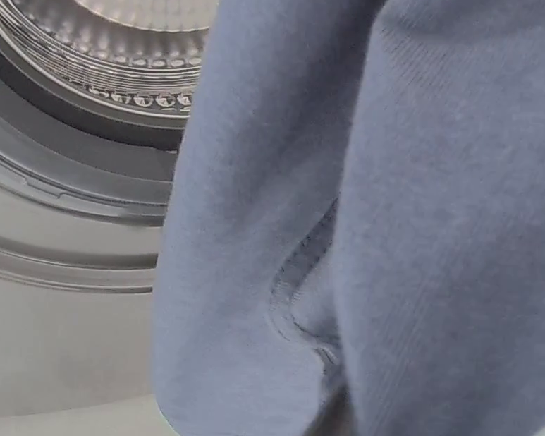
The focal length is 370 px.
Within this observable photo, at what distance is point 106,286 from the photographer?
0.249 metres

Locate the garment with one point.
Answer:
(517, 79)

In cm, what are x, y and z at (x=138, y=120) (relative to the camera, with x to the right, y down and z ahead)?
(-9.1, -6.1, 24.5)

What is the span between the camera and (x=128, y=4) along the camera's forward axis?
375 millimetres

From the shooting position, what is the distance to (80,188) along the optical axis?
7.61 inches

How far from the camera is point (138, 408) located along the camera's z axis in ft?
1.369

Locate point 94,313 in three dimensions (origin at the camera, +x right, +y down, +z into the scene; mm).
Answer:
(-129, 69, 267)

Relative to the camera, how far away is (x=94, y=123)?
0.739 ft

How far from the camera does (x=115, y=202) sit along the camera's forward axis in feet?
0.681

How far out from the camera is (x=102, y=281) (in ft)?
0.806

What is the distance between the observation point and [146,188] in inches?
8.40
